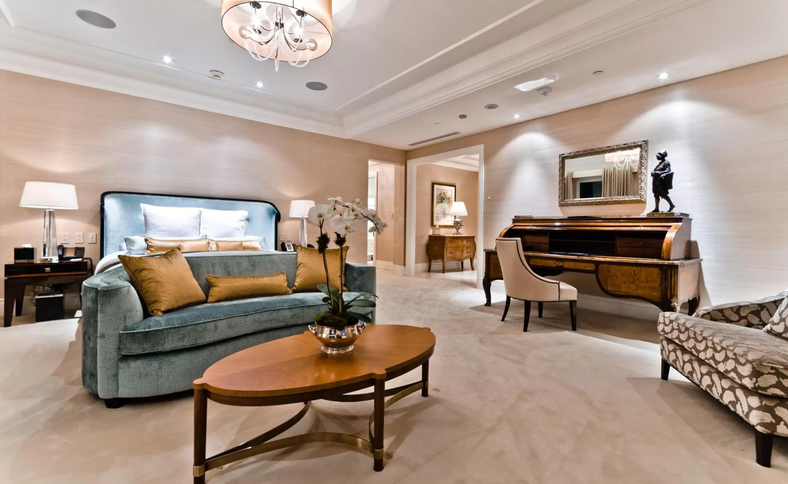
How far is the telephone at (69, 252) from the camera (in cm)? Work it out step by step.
Edge pixels: (57, 252), (85, 252)
Actual size parallel to the image plane ≈ 29.2 cm
Apparent size = 85 - 57 = 28 px
Focal length ≈ 350 px
Distance from the camera = focal length · actual size / apparent size = 350 · 29.2 / 28 = 365.0 cm
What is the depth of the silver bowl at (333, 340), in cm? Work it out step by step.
Edge pixels: (308, 327), (366, 325)
Actual size parallel to the image plane ≈ 25.1 cm
Apparent size = √((366 - 308)² + (327 - 325)²) = 58 px
Distance from the camera = focal length · actual size / apparent size = 350 · 25.1 / 58 = 151.5 cm
